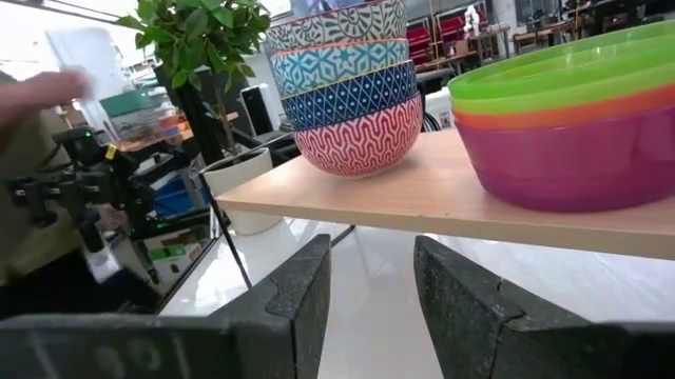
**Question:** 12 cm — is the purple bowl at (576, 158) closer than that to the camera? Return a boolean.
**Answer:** false

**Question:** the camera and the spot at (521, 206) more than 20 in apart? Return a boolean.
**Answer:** false

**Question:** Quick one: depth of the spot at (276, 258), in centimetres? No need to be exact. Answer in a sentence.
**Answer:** The spot at (276, 258) is at a depth of 53 cm.

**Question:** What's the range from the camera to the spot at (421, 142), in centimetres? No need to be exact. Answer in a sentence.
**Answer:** Seen from the camera, the spot at (421, 142) lies at a depth of 35 cm.

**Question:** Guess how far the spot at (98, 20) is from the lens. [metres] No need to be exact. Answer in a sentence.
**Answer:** From the lens, the spot at (98, 20) is about 3.48 m away.

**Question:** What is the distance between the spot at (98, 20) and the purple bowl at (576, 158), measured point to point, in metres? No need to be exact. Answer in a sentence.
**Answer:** The actual distance between the spot at (98, 20) and the purple bowl at (576, 158) is close to 4.55 m.

